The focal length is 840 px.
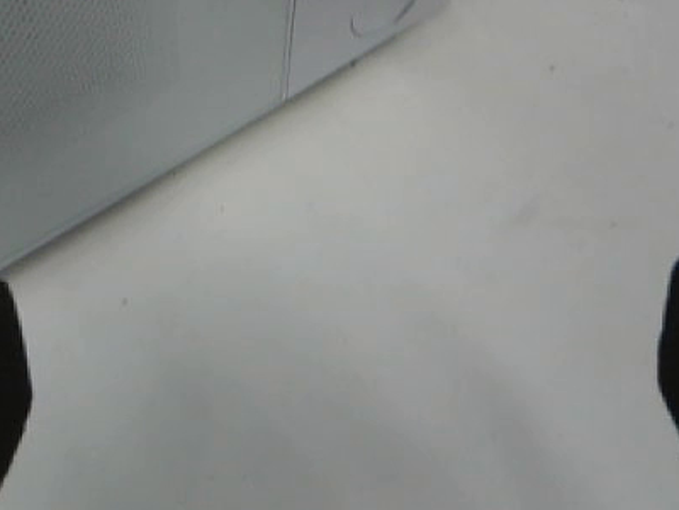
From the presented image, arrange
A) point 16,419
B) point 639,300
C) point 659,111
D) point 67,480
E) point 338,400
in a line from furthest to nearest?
point 659,111, point 639,300, point 338,400, point 67,480, point 16,419

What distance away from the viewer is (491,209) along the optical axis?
0.304m

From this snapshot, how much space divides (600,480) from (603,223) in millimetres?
92

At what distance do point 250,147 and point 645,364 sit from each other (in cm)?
15.5

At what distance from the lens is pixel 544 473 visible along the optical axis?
263 millimetres

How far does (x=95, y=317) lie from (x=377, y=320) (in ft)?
0.291

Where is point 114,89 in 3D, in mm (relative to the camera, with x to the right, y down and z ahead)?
(-61, -45, 226)

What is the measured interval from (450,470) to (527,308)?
62 mm

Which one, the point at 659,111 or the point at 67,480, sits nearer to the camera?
the point at 67,480

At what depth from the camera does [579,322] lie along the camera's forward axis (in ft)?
0.944

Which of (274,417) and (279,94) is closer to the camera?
(274,417)

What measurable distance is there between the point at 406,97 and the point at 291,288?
0.094m

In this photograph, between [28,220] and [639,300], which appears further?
[639,300]

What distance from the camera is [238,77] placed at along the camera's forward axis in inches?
10.40

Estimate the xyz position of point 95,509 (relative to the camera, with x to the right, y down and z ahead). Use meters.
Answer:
(-0.065, 0.068, 0.235)

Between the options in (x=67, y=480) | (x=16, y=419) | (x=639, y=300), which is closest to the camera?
(x=16, y=419)

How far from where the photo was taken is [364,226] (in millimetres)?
294

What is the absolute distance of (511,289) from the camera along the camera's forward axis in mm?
290

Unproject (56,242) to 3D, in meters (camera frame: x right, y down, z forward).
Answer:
(-0.090, -0.004, 0.270)

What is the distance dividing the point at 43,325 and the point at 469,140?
0.164 metres

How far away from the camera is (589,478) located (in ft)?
0.866

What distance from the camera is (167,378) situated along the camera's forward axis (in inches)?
10.06

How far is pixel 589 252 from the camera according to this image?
30.1cm
